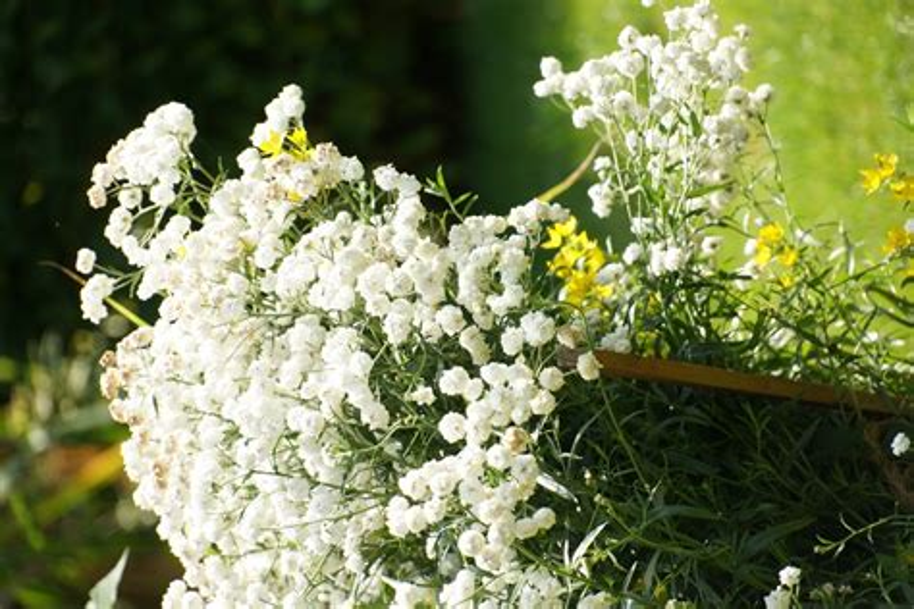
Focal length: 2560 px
Prompt: Quick one: depth of the yellow flower cluster at (577, 264)?
Response: roughly 8.3 feet

Prompt: The spot at (357, 255) — depth?
Response: roughly 7.4 feet

Prompt: How far is the wooden plank from where the picture was taken?
Response: roughly 7.6 feet

Prompt: Distance between the spot at (357, 255) and the yellow flower cluster at (577, 264) please
Response: roughly 1.2 feet

Prompt: How much distance separates the camera from the spot at (660, 517)?
Response: roughly 7.2 feet

Prompt: What's the depth to the spot at (664, 455)?
Response: roughly 7.5 feet

Prompt: What's the camera's distance to the spot at (174, 359)?
Response: roughly 7.7 feet

Prompt: Find the real distance, not the image one, between the wooden plank at (741, 382) and the spot at (174, 359).
Response: roughly 1.7 feet

